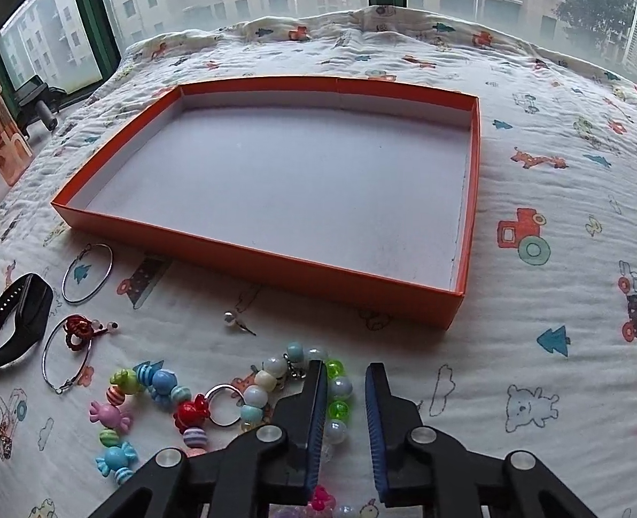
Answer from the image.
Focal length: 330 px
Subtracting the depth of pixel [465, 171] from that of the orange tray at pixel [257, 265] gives -5.1 centimetres.
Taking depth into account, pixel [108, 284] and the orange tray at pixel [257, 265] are 11.3 centimetres apart.
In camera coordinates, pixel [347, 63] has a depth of 34.0 centimetres.
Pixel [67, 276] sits 19.0 centimetres from the camera.
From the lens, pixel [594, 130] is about 22.9 centimetres away.
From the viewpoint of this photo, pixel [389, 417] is 8.3 centimetres away.
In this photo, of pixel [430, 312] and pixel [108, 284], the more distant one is pixel [108, 284].
